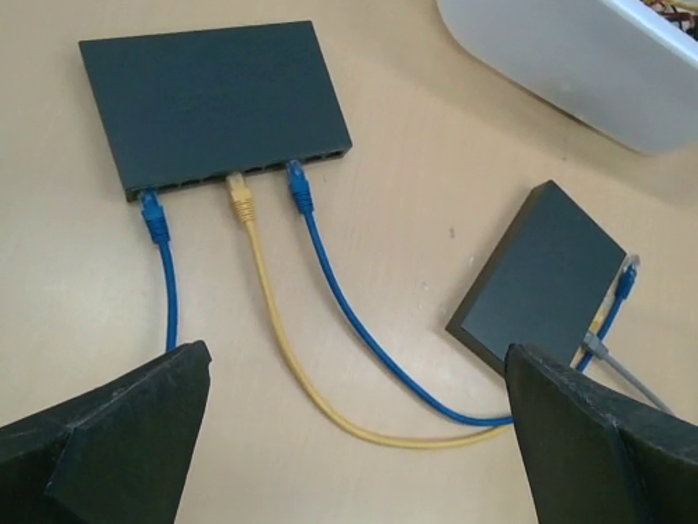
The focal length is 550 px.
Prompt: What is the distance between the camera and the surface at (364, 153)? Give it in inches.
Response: roughly 16.8in

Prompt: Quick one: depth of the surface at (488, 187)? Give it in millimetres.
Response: roughly 457mm

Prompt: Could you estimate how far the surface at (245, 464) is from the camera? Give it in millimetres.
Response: roughly 352mm

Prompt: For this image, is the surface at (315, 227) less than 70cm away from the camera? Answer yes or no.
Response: yes

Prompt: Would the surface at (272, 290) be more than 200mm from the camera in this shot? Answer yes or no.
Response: yes

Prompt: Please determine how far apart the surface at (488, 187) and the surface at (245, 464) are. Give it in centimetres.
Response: roughly 28.8cm

